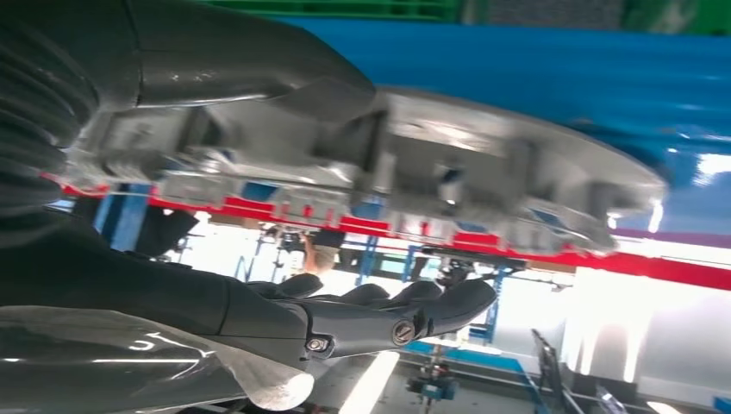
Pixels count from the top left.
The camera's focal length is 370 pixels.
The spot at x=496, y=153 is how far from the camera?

6.1 inches

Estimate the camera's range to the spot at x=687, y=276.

20.2 inches

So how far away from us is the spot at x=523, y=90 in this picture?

6.3 inches

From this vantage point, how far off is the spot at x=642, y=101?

6.2 inches

